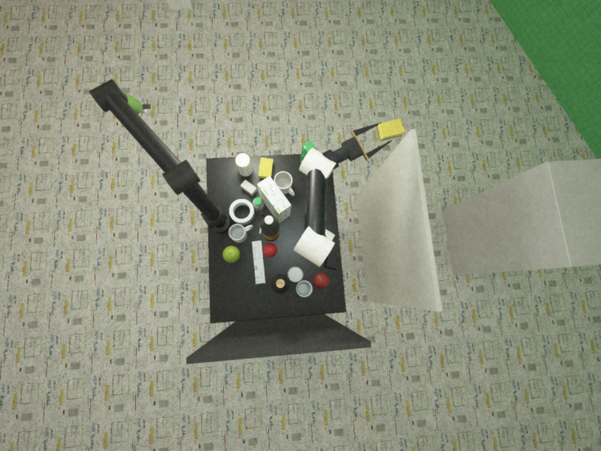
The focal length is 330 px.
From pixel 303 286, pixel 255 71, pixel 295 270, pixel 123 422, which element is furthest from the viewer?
pixel 255 71

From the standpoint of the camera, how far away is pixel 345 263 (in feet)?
7.79

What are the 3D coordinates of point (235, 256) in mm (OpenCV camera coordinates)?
(-277, 133, 1412)

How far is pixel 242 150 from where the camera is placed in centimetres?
248.3

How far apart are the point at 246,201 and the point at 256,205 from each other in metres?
0.07

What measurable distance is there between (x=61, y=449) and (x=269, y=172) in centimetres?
217.3

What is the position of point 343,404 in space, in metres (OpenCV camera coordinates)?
(0.287, 1.188, 2.199)

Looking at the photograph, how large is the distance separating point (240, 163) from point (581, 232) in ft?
5.02

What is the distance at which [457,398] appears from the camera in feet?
7.38

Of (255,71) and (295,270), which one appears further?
(255,71)

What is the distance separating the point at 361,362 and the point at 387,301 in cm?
62.1

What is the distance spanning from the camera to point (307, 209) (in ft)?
3.86

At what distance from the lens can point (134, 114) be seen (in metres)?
1.03

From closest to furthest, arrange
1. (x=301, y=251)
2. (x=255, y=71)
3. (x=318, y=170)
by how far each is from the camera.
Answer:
1. (x=301, y=251)
2. (x=318, y=170)
3. (x=255, y=71)

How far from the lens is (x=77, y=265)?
88.97 inches

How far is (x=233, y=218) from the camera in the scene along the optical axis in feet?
4.77

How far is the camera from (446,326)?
2334 millimetres

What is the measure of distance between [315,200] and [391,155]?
704mm

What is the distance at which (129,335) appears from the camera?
219.8 centimetres

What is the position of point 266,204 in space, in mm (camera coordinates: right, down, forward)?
(-154, -93, 1498)

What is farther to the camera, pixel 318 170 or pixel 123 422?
pixel 123 422

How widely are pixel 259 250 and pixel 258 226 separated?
119 millimetres
